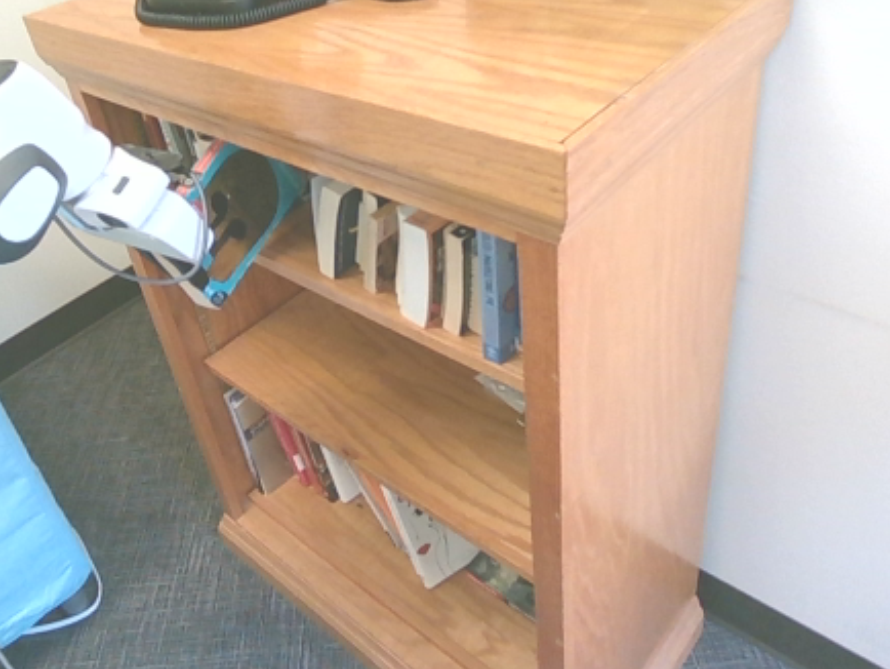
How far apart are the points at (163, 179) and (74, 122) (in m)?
0.096
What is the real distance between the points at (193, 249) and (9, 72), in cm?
23.5
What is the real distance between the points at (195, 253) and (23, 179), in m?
0.186
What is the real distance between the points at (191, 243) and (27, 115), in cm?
19.5
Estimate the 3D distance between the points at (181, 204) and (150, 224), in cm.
3.6
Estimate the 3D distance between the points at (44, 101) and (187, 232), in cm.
18.1
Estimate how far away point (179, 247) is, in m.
0.797
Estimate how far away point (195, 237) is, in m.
0.809
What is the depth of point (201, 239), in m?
0.815
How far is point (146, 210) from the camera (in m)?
0.769
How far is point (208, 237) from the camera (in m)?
0.822
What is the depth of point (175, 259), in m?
0.888
